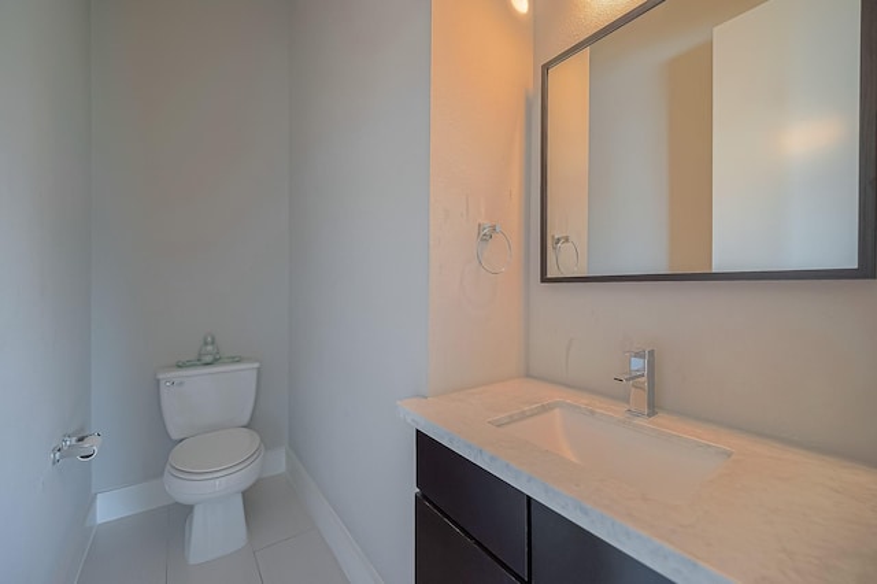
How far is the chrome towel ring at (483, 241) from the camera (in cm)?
121.1
